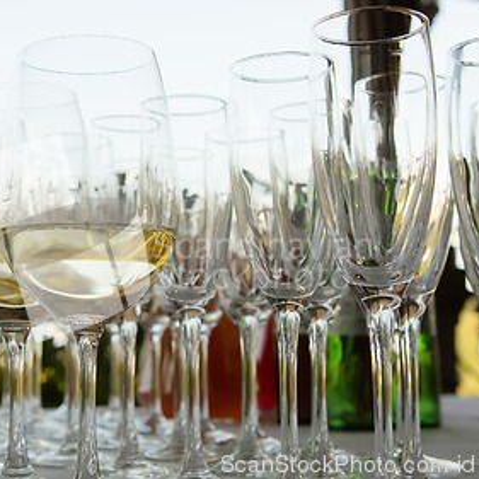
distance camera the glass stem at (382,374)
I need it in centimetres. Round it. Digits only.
60
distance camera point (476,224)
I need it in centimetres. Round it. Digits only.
62
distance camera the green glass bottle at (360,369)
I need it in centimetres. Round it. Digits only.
97
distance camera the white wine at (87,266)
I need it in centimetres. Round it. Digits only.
60
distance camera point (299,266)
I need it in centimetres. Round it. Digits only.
65
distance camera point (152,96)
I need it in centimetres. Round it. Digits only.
64
